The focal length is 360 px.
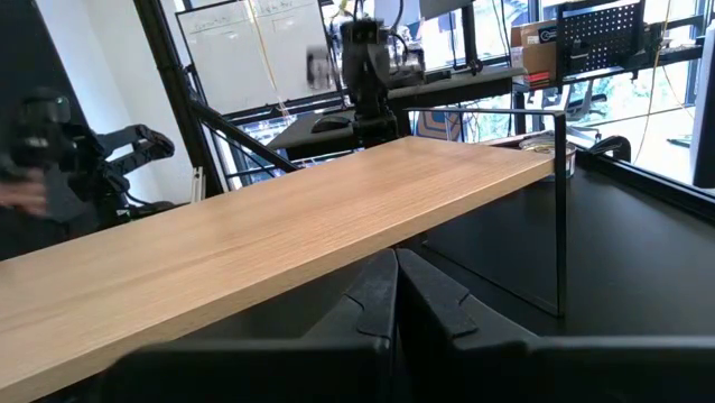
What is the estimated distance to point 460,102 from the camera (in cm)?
114.1

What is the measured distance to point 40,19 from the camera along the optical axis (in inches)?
71.52

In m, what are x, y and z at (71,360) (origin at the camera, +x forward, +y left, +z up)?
(0.152, 0.120, -0.067)

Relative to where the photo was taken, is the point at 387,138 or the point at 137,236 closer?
the point at 137,236

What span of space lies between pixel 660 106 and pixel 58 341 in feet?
10.08

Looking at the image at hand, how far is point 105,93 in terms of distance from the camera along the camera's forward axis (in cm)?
291.6

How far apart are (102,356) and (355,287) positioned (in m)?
0.14

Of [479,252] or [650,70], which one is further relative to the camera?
[650,70]

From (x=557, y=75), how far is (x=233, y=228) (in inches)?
92.93

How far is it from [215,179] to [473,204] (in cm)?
62.5

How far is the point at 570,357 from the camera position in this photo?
34 mm

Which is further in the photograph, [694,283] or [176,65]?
[176,65]

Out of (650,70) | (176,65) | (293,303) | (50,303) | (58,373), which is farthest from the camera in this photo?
(650,70)

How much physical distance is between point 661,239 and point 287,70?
2.96m

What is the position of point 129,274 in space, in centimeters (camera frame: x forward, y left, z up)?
(21.3, 13.3, -4.3)

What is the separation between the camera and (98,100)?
9.246 ft

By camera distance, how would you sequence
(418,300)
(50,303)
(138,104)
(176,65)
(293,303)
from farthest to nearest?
1. (138,104)
2. (176,65)
3. (293,303)
4. (50,303)
5. (418,300)

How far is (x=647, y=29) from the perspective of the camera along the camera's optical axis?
198.7 centimetres

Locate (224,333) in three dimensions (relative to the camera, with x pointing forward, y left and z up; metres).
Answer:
(0.383, 0.140, -0.139)

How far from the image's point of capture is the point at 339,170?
1.113 feet

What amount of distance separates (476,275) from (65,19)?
3463mm

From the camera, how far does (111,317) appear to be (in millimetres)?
174

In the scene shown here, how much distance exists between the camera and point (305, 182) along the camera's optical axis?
1.065 ft
